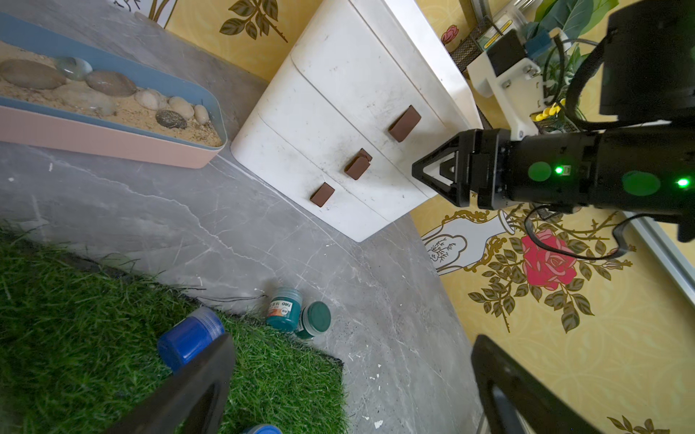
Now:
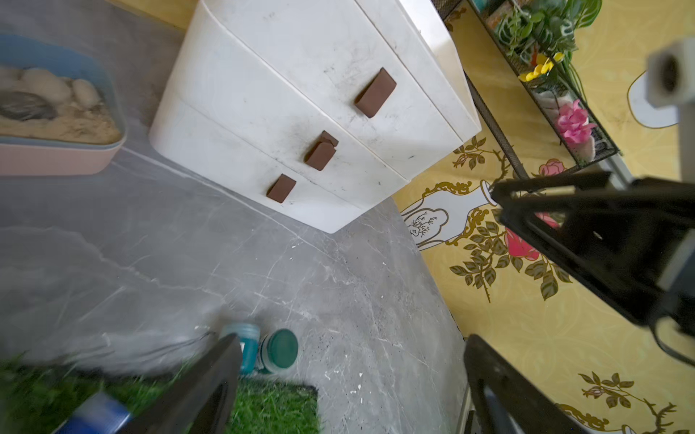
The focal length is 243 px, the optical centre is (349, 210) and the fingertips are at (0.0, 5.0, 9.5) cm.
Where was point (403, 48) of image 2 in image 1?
[427, 91]
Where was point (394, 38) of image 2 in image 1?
[420, 84]
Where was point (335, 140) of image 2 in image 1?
[369, 156]
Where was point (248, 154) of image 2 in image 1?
[301, 164]
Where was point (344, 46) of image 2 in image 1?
[383, 89]
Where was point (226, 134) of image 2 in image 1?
[289, 147]
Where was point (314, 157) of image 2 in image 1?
[352, 168]
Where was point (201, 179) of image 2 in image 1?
[263, 182]
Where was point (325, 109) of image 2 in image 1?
[364, 134]
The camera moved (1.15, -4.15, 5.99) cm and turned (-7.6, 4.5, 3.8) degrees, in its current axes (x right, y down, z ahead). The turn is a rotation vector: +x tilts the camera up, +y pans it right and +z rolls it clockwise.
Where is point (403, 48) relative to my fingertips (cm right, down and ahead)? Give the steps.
In image 1: (427, 91)
Lens distortion: small
With the camera's turn undone = (427, 91) rotated by (7.6, -4.5, -3.8) degrees = (402, 46)
Parallax in y = 46 - 48 = -2 px, too small to triangulate
Depth by eye ≈ 19.8 cm
Right of the camera ≈ 4.4 cm
Down from the camera ≈ -12.4 cm
From the fingertips = (right, down, depth) - fingertips = (4.4, -12.4, 19.8) - (0.0, 5.0, 9.5) = (4.4, -17.4, 10.3) cm
Between the fingers? no
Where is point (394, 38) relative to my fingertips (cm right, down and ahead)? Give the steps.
In image 1: (420, 84)
Lens distortion: small
With the camera's turn undone = (420, 84) rotated by (7.6, -4.5, -3.8) degrees = (395, 39)
Parallax in x = 395 - 394 = 1 px, too small to triangulate
Depth by eye ≈ 19.2 cm
Right of the camera ≈ 3.6 cm
Down from the camera ≈ -12.8 cm
From the fingertips = (right, down, depth) - fingertips = (3.6, -12.8, 19.2) - (0.0, 5.0, 9.5) = (3.6, -17.8, 9.7) cm
Between the fingers? no
